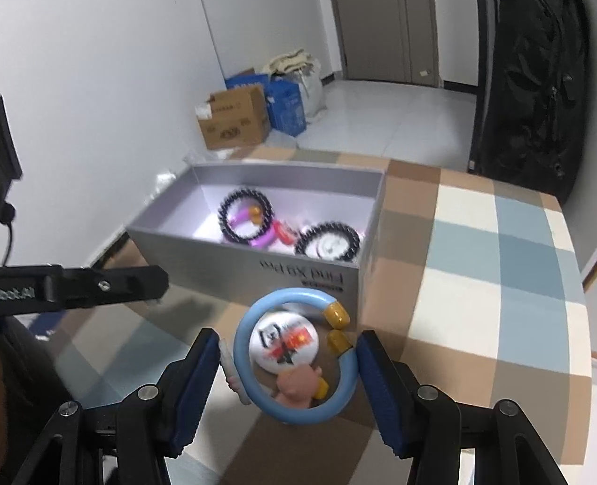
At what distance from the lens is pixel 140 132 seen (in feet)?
3.04

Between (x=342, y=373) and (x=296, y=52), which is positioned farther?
(x=296, y=52)

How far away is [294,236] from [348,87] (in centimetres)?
223.3

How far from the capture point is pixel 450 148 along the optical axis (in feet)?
3.84

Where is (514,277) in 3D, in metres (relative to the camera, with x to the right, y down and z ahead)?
(0.168, 0.024, 0.179)

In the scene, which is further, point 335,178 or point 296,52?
point 296,52

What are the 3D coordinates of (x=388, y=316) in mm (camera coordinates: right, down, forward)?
(59, 48, 180)

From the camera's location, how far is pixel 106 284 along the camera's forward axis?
11.5cm

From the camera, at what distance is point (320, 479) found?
11.1cm

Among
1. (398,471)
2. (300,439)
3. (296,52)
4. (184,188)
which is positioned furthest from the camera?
(296,52)

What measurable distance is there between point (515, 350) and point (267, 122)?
121.6 centimetres

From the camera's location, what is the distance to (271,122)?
1277mm

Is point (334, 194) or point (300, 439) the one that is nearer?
point (300, 439)

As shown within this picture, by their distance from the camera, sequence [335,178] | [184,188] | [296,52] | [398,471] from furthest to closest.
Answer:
[296,52]
[184,188]
[335,178]
[398,471]

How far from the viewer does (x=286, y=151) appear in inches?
15.06

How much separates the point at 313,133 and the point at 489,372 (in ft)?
4.79

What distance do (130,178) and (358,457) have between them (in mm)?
1118

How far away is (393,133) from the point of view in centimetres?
133.3

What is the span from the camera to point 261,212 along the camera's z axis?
0.26 metres

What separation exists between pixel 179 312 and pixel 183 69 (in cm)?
118.8

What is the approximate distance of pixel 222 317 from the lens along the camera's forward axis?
199 millimetres

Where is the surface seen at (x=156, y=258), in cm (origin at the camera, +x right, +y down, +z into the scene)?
(-11.2, 1.1, 21.0)

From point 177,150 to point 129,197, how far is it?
290 millimetres
